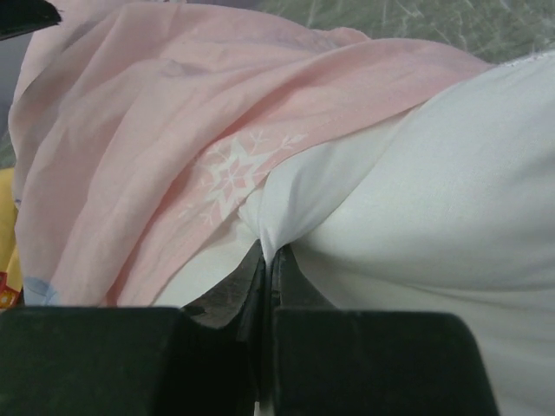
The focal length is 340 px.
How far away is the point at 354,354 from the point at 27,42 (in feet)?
2.866

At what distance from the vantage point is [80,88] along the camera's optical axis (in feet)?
0.737

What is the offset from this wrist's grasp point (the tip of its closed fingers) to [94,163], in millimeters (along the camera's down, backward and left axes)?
(-47, -76, 121)

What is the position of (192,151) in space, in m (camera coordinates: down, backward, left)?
(-0.028, -0.170, 0.046)

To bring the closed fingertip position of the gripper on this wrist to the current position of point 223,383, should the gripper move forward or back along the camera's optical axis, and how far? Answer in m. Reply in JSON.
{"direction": "back", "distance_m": 0.094}

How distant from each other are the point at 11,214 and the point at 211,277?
0.589 meters

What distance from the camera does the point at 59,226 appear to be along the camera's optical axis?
21.9 cm

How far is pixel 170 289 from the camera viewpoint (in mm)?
164

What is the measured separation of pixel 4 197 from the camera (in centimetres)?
56.2

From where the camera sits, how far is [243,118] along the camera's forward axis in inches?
6.51

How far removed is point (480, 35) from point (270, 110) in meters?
0.366

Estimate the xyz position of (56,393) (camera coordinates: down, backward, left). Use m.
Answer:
(0.016, -0.029, 0.020)

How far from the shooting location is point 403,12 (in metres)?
0.450

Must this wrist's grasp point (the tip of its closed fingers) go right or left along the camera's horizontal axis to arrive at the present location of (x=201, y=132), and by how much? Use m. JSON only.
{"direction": "left", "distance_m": 0.036}

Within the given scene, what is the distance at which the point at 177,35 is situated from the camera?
0.239 meters

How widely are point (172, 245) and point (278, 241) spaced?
0.070 m

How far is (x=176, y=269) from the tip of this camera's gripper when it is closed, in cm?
5.0

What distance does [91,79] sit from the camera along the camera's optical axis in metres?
0.223

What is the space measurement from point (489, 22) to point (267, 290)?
0.457 metres

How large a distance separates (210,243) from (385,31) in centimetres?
42.1

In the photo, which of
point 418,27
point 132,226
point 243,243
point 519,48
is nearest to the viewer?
point 243,243

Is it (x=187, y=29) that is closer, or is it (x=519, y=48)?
(x=187, y=29)

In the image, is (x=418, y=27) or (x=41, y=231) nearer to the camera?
(x=41, y=231)

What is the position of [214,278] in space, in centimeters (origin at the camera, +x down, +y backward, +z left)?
(3.2, -15.0, 3.1)

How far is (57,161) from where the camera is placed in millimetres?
219

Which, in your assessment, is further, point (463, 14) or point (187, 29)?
point (463, 14)

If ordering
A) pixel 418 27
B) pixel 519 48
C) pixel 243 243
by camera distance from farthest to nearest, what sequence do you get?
pixel 418 27, pixel 519 48, pixel 243 243
